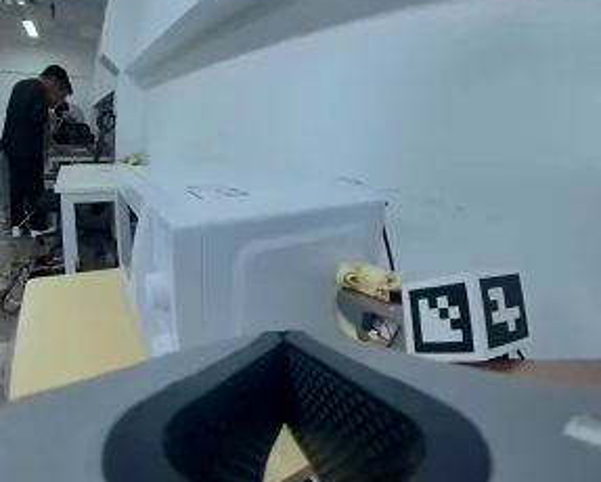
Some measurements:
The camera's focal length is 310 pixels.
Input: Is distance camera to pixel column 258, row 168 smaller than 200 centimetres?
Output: Yes
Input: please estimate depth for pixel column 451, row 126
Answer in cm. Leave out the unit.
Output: 47.2
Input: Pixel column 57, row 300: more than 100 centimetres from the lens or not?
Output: No
